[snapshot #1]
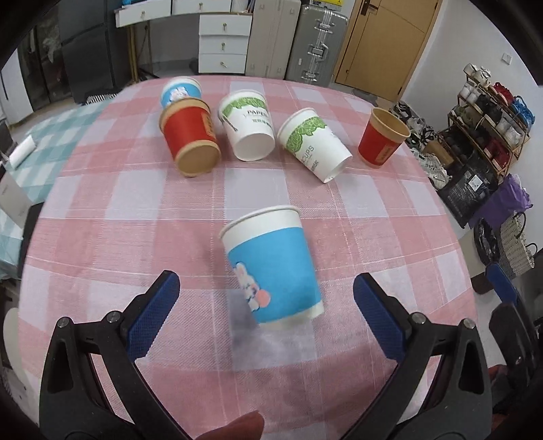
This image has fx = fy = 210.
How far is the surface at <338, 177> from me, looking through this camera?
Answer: about 28.8 cm
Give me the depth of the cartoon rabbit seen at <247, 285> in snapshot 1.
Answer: about 14.6 cm
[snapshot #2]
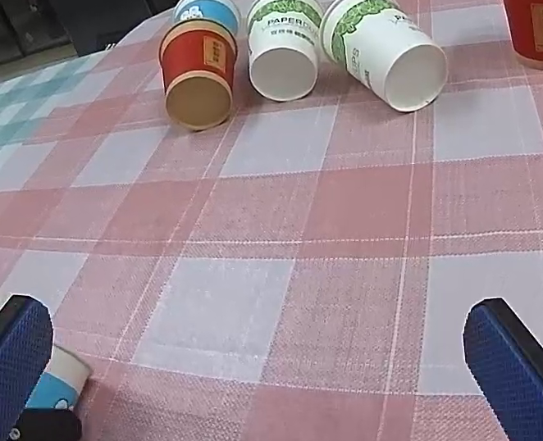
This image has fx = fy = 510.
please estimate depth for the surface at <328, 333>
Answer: about 23.8 cm
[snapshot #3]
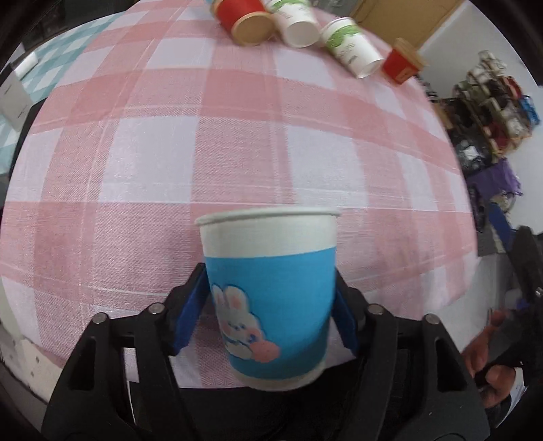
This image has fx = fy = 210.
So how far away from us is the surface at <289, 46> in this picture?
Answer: about 22.9 cm
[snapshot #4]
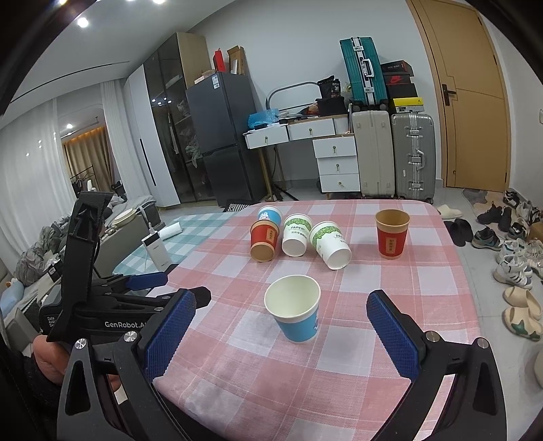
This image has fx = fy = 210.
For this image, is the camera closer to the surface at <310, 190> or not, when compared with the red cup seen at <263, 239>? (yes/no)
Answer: no
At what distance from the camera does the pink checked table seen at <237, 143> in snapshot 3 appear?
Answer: about 16.5 cm
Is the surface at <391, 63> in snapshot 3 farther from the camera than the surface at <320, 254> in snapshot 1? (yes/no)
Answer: yes
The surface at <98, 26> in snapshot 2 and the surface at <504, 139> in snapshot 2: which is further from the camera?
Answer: the surface at <98, 26> in snapshot 2
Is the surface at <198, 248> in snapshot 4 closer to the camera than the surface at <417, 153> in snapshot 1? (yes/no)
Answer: yes
